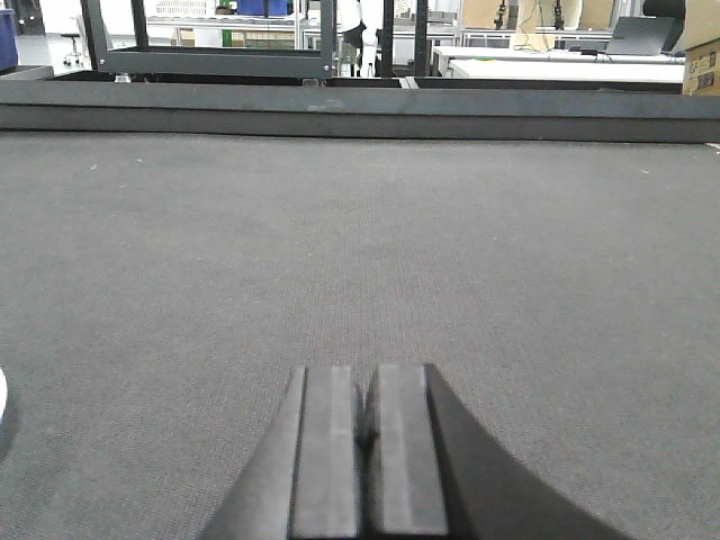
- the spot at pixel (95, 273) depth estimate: 475 mm
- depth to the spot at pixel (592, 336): 399 mm
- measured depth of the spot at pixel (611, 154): 882 mm
